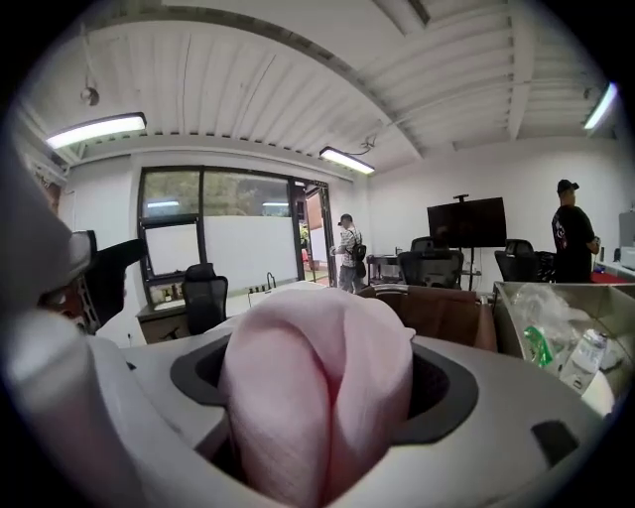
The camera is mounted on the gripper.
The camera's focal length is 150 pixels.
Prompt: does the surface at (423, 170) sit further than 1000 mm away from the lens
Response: Yep

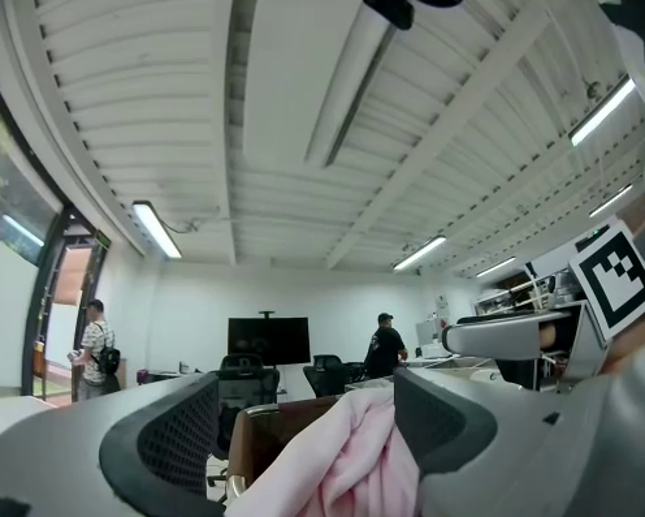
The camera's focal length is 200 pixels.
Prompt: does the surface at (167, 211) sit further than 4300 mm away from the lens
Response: Nope

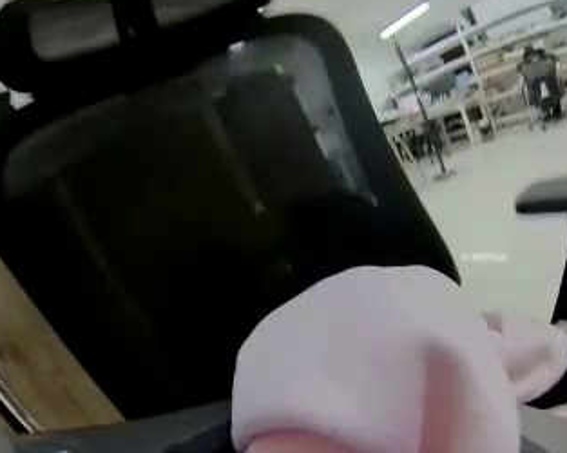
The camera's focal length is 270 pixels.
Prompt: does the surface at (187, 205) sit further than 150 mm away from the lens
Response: Yep

